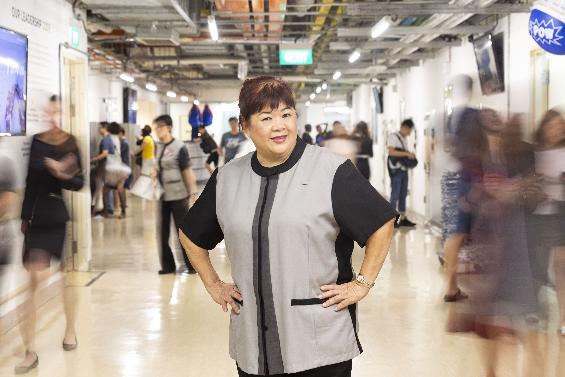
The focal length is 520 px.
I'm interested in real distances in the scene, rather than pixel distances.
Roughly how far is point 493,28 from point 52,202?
623 cm

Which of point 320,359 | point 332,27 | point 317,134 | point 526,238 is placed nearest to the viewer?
point 320,359

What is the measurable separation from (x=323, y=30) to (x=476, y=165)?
6497mm

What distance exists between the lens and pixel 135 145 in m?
14.9

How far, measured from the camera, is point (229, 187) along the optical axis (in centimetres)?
181

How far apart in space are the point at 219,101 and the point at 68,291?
20226 mm

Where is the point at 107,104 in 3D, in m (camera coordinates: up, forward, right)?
(2.45, 15.30, -5.14)

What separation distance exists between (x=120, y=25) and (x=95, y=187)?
3.32 meters

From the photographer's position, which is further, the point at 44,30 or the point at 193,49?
the point at 193,49

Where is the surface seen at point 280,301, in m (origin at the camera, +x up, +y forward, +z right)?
(-0.36, 1.67, -0.01)

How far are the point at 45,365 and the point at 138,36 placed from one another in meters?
5.44

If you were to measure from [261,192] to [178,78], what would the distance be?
1607cm

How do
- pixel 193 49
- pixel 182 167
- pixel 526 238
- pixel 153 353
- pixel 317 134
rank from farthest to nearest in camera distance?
pixel 317 134
pixel 193 49
pixel 182 167
pixel 153 353
pixel 526 238

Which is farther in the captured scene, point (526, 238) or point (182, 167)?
point (182, 167)

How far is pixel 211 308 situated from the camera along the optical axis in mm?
4609

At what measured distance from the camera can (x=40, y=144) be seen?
3322mm

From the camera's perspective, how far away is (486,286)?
264 centimetres

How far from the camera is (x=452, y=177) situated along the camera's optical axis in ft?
12.2

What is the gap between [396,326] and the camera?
4109mm

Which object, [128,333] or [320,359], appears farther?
[128,333]

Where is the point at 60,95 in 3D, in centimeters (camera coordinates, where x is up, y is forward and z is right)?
(95, 532, -226)

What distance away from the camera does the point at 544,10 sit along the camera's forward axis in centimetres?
421

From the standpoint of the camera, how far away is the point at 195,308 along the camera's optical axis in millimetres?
4617
